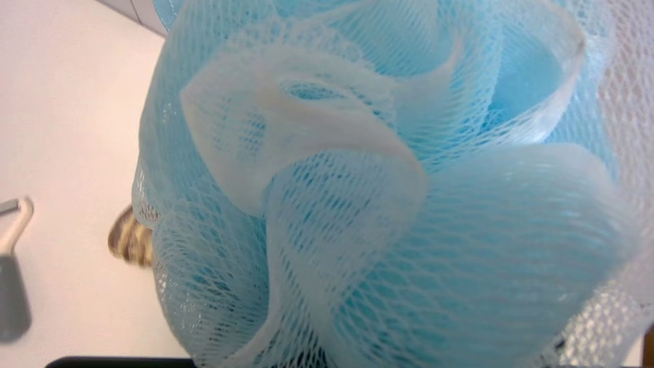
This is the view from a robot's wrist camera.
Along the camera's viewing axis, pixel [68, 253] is 35.3 cm out.
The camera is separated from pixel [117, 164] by 39.7 cm.
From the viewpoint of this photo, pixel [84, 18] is 46.6 cm away.
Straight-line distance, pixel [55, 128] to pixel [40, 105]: 4.0 cm.
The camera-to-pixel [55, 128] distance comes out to 40.1 cm.
